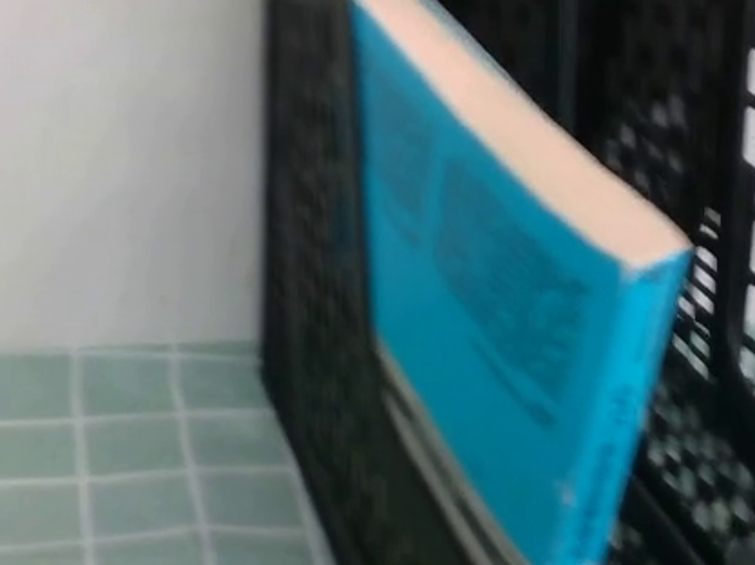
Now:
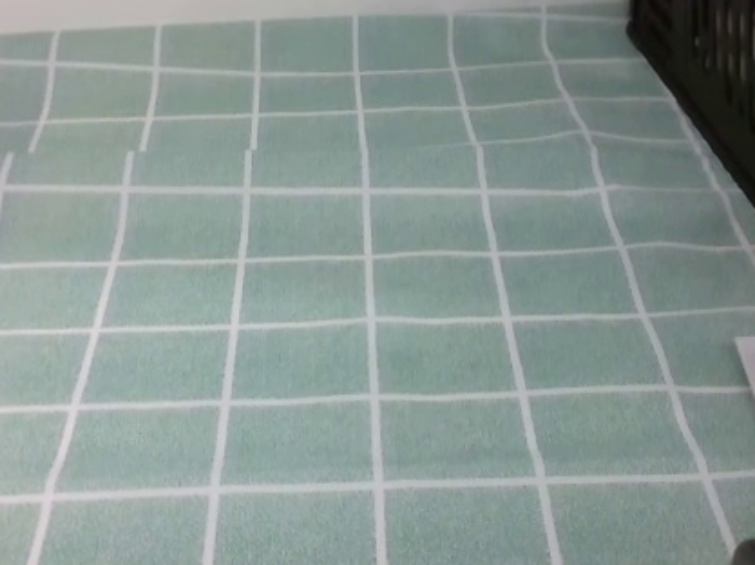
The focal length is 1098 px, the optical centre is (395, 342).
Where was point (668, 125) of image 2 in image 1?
[288, 508]
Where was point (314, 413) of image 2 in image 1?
out of view
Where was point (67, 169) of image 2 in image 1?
out of view
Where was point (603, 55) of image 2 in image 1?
[233, 403]
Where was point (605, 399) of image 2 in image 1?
out of view
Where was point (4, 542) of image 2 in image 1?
out of view
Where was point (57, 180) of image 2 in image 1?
out of view
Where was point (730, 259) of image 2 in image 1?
out of view
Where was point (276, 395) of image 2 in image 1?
out of view
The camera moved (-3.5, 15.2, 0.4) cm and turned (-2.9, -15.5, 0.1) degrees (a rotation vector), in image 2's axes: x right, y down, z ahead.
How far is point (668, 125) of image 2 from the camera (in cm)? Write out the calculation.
Match in image 1: (288, 508)
Lens distortion: small
Corrected for the turn = (288, 508) rotated by (2.9, 15.5, -0.1) degrees = (587, 453)
Parallax in y = 453 - 125 = 328 px
Pixels from centre = 453 - 342 = 111 px
Depth = (focal length * move down - pixels from centre * move ahead) / parallax = (1098 * 15.2 - 111 * 0.4) / 328 = (16689.6 - 44.4) / 328 = 16645.2 / 328 = 50.7 cm
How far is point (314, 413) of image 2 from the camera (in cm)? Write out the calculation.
Match in image 1: out of view, so can't triangulate
Depth: about 36.9 cm
